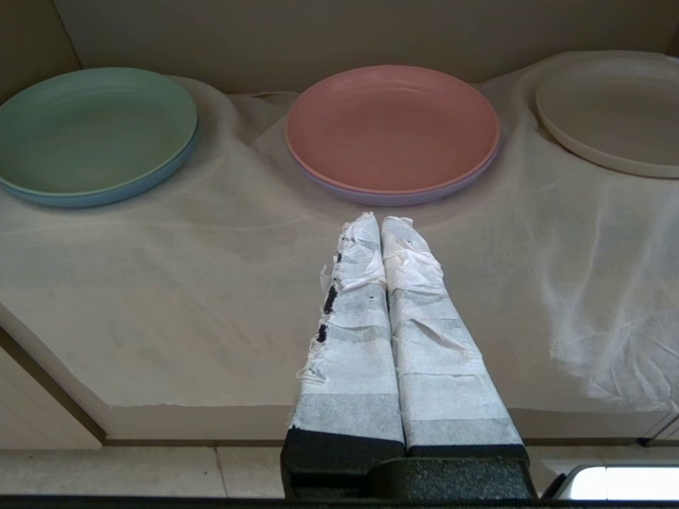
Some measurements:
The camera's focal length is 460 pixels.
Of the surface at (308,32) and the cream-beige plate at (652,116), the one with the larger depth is the surface at (308,32).
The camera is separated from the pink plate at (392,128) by 46.9 cm.
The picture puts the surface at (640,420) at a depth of 60.4 cm.
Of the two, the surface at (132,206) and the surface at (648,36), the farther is the surface at (648,36).
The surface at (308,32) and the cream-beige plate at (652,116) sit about 41.5 cm from each other.
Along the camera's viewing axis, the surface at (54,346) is 49.9 cm out.
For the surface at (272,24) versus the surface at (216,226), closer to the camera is the surface at (216,226).
